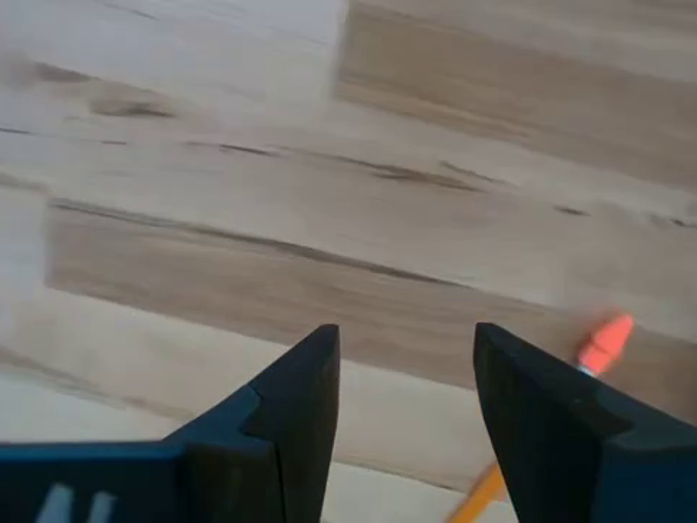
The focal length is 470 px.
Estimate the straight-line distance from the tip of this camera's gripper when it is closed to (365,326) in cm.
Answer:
8.5

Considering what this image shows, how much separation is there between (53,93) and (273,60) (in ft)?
0.275

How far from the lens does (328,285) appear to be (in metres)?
0.189

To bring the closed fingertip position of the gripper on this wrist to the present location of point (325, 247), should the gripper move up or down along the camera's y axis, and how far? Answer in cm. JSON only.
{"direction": "up", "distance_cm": 2.4}

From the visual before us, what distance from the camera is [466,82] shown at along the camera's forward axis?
0.161m

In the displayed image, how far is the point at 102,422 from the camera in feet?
0.723

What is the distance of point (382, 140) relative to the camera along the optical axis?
0.170 meters

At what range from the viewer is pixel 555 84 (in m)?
0.158

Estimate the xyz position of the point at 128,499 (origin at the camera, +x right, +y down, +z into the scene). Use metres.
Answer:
(-0.017, 0.018, 0.037)

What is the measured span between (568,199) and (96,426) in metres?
0.227

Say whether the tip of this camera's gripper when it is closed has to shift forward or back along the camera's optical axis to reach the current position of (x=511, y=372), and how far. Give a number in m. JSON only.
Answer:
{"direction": "back", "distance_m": 0.026}

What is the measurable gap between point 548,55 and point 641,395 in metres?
0.141

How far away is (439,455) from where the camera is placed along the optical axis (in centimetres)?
20.9

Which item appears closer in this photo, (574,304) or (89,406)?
(574,304)

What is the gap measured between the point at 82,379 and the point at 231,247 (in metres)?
0.097

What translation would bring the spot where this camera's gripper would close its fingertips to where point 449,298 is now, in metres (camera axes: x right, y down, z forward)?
(0.025, -0.004, 0.077)

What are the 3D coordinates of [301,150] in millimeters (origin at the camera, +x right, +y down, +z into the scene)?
(-17, -41, 174)

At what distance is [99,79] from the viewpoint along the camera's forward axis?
0.173 m

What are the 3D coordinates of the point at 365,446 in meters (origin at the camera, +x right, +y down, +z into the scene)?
(0.008, 0.083, 0.211)

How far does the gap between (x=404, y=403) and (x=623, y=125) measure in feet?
0.449

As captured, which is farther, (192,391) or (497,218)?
(192,391)

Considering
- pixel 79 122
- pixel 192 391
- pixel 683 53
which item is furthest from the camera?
pixel 192 391

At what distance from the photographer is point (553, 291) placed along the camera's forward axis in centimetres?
18.0

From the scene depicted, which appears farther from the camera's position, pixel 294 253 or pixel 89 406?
pixel 89 406

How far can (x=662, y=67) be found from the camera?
0.153m

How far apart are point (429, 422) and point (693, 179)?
0.139m

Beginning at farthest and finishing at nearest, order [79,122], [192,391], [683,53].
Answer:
[192,391] → [79,122] → [683,53]
